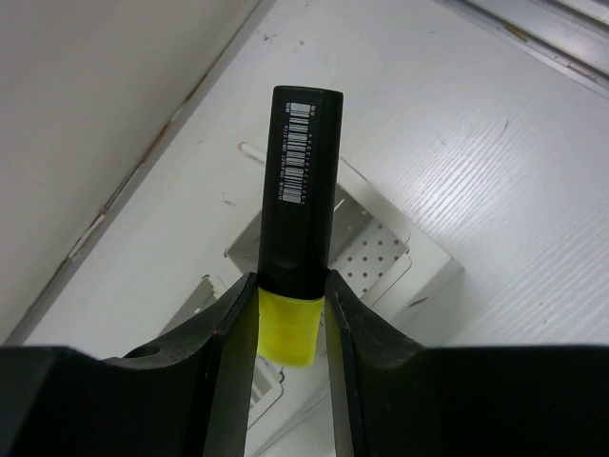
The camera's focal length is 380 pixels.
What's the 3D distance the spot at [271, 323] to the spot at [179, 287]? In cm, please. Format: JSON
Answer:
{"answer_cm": 28.6}
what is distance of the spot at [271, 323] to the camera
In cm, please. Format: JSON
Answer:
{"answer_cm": 14.2}
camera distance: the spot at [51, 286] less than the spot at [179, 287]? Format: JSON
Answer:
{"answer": false}
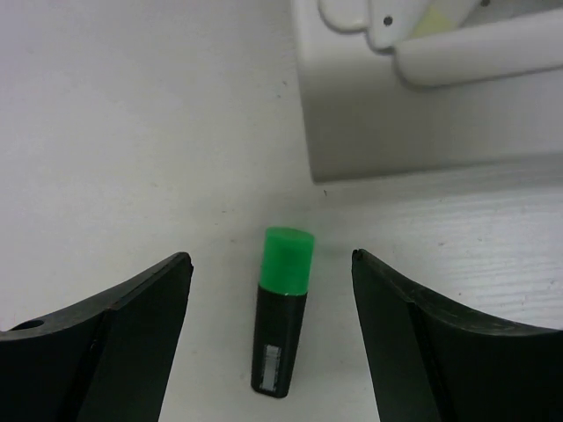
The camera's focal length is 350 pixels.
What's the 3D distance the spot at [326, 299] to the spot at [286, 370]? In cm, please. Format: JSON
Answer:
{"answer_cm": 4.9}
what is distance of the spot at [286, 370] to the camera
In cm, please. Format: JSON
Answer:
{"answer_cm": 20.3}
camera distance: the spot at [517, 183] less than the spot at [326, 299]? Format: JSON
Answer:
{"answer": true}
